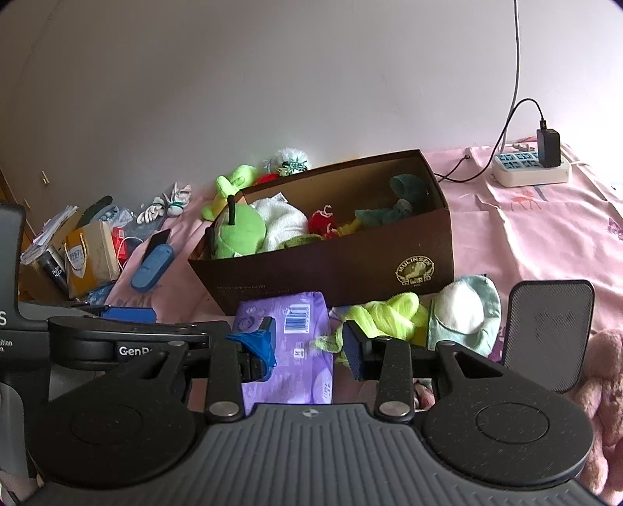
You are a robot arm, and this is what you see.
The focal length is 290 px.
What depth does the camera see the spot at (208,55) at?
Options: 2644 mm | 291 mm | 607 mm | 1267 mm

607 mm

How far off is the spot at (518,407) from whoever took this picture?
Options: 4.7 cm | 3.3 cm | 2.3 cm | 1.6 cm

4.7 cm

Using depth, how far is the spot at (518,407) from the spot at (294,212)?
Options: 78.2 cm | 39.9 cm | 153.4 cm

39.9 cm

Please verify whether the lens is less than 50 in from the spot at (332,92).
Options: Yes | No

Yes

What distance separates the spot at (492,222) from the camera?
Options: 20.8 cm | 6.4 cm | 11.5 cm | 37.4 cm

37.4 cm

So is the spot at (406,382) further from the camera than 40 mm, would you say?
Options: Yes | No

Yes

